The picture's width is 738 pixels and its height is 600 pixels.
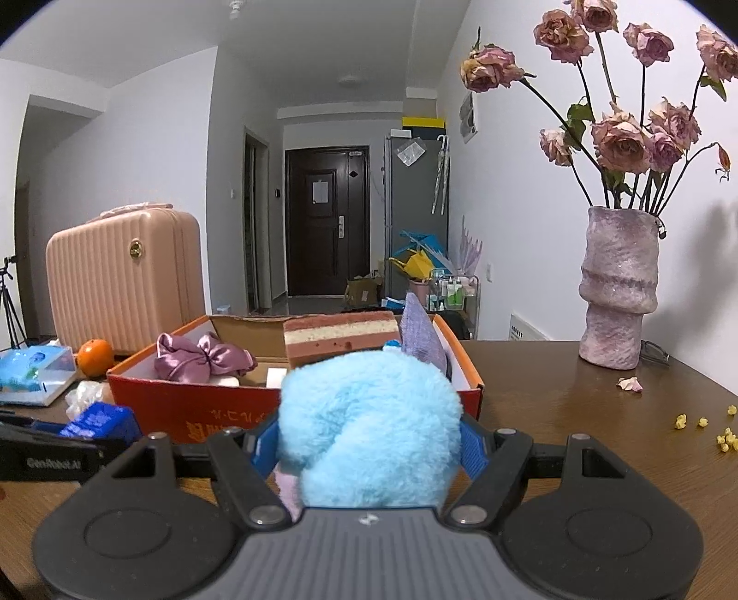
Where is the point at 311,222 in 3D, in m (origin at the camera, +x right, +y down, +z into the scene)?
(-0.809, -1.531, 4.550)

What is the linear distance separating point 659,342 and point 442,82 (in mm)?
3215

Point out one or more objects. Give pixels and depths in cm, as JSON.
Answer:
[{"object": "purple vase", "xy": [618, 291], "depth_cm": 39.0}, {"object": "fluffy blue plush", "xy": [369, 429], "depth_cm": 11.2}]

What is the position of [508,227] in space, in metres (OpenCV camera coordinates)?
(0.642, -0.487, 1.444)

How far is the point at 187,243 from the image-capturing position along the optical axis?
1.614ft

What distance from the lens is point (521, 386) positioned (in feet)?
1.303

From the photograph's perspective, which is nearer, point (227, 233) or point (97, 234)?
point (97, 234)

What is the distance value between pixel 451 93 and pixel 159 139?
2522 mm

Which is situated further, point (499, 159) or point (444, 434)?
point (499, 159)

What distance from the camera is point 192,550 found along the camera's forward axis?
42 millimetres

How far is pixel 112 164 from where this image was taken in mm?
2235

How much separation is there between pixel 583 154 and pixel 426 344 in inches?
35.33

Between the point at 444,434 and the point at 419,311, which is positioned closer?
the point at 444,434

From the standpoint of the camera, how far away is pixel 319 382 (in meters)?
0.130

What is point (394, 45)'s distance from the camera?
224.4 centimetres

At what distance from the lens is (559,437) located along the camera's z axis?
0.282 m

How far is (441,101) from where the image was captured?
2731mm

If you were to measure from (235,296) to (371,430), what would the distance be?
336.6cm
